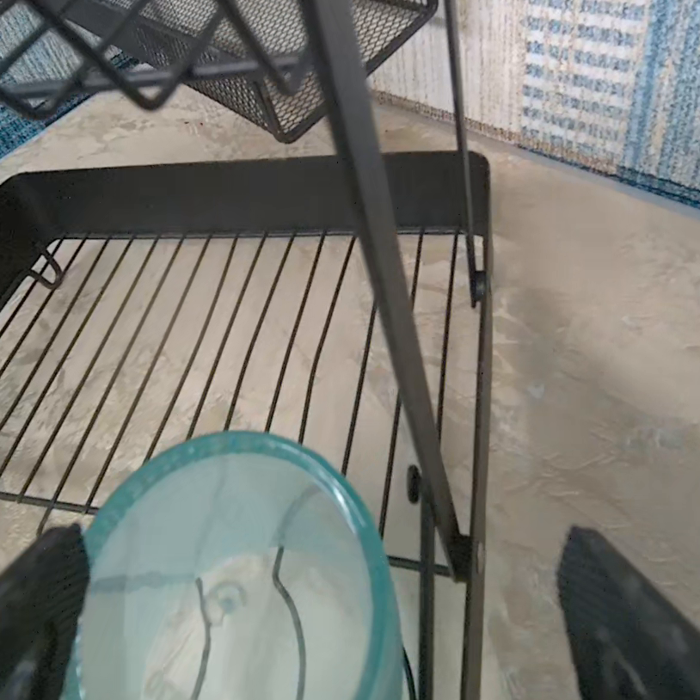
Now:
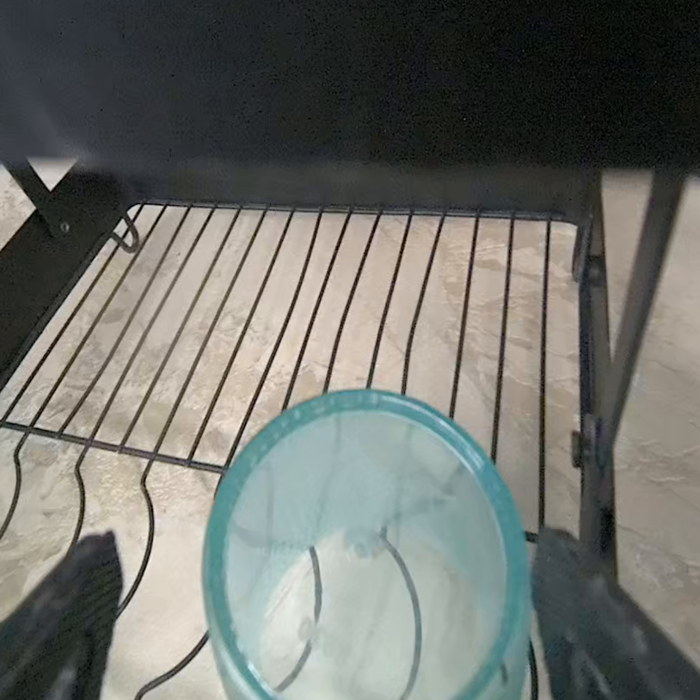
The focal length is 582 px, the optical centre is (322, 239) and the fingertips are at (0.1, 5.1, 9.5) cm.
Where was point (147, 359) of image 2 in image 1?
[59, 400]
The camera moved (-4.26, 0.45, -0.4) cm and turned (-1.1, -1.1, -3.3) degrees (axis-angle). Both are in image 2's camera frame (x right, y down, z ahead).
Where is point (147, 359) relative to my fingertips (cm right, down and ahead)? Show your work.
Match in image 1: (59, 400)
Lens distortion: small
With the camera's turn undone = (59, 400) rotated by (1.1, 1.1, 3.3) degrees = (65, 372)
Shift in x = 65 − 147 = -82 px
Pixels from centre = 65 − 322 = -257 px
Depth = (focal length × move right − pixels from centre × move ahead) ÷ shift = (582 × (-4.26) − (-257) × (-0.4)) ÷ (-82) = (-2479.32 − 102.8) ÷ (-82) = -2582.12 ÷ (-82) = 31.5 cm
Right of the camera ≈ -9.5 cm
Down from the camera ≈ 6.1 cm
Offset = (right, down, depth) − fingertips = (-9.5, 6.1, 31.5) − (0.1, 5.1, 9.5) = (-9.6, 1.0, 22.0) cm
Between the fingers? no
